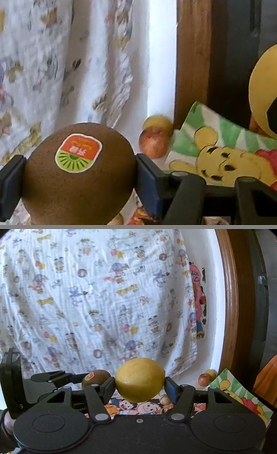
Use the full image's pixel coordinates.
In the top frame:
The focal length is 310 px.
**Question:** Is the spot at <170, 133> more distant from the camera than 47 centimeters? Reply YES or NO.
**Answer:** YES.

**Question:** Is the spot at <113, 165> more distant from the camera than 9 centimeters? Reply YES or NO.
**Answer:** YES.

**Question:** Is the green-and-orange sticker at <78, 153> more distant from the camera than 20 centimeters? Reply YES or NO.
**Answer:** NO.

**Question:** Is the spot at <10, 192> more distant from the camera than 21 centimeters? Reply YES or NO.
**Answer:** NO.

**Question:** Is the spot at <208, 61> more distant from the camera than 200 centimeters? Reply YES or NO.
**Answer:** NO.

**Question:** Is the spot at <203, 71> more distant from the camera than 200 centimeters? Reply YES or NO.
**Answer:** NO.

